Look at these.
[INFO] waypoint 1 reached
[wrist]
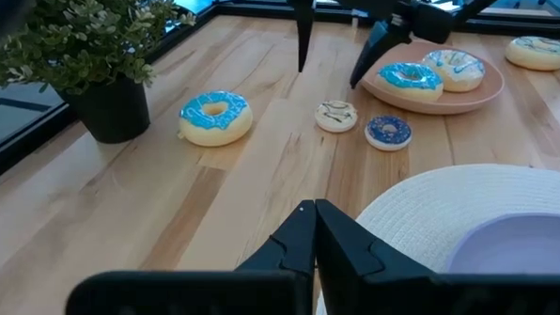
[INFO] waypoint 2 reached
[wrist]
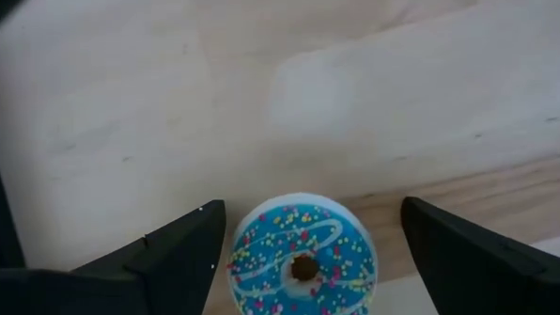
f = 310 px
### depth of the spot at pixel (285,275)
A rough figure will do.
About 8 cm.

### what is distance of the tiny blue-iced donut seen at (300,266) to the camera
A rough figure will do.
About 8 cm.

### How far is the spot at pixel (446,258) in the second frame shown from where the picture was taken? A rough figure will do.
About 8 cm.

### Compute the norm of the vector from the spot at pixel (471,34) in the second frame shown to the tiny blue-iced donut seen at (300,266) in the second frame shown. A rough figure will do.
About 8 cm.

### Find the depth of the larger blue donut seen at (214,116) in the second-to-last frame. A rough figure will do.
About 33 cm.

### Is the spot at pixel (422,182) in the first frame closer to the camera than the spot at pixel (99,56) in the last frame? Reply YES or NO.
NO.

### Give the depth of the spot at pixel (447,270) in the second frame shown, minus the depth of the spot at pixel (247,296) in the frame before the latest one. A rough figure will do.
4 cm.

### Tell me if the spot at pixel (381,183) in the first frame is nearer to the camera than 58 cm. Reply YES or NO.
YES.

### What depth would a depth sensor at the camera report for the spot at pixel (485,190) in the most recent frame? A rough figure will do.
About 9 cm.

